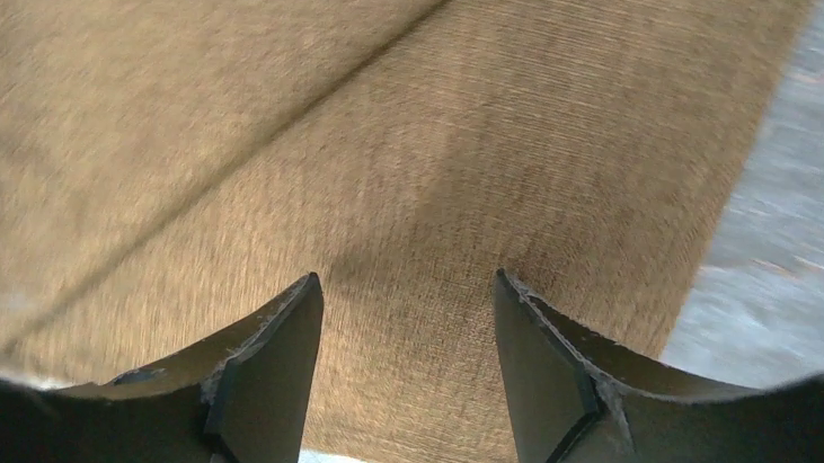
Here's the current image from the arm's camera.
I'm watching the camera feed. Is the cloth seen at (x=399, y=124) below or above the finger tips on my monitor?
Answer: above
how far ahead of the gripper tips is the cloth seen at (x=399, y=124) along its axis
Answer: 0.033 meters
